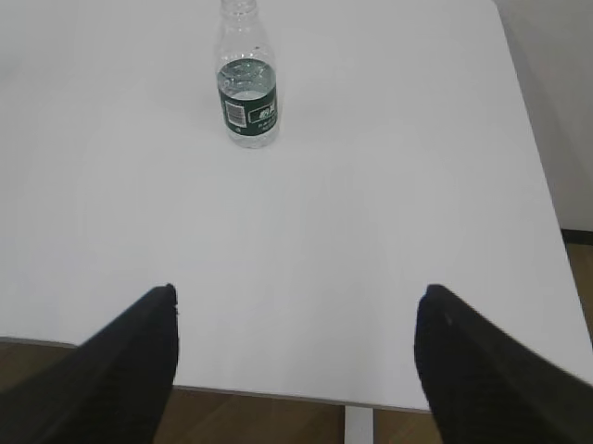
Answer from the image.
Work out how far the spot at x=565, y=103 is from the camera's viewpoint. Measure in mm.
854 millimeters
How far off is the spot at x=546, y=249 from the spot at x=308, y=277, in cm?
23.8 centimeters
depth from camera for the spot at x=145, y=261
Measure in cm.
42.9 centimeters
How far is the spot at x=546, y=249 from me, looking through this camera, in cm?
45.2 centimeters
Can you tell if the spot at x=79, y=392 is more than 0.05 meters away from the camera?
Yes
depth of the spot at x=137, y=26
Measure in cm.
61.2 centimeters
